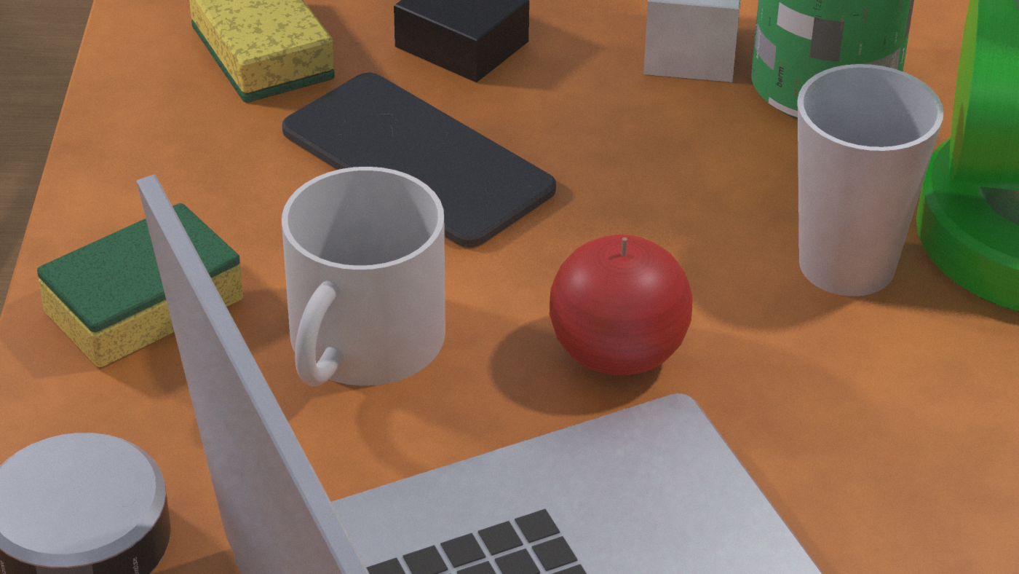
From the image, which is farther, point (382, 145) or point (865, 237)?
point (382, 145)

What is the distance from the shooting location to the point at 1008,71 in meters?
1.11

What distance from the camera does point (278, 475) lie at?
0.79 meters

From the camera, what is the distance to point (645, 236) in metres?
1.22

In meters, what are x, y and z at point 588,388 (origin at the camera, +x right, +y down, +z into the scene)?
(0.040, 0.052, 1.127)

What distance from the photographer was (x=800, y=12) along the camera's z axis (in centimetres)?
124.8

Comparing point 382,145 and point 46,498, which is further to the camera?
point 382,145

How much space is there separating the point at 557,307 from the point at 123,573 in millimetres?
254

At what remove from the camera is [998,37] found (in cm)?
111.3

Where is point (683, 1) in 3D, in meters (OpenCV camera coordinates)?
(0.102, -0.167, 1.297)

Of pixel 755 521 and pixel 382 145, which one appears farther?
pixel 382 145

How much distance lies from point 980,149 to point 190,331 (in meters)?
0.45

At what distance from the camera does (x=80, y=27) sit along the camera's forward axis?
9.335 ft

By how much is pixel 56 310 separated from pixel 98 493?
0.519 ft

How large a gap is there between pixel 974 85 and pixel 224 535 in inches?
17.06

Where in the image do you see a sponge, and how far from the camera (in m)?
[265,44], 1.301 m

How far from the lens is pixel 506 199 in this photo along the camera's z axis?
1.23m

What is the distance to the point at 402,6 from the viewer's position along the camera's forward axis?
132.9 centimetres

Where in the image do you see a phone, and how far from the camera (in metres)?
(422, 151), 1.261 metres
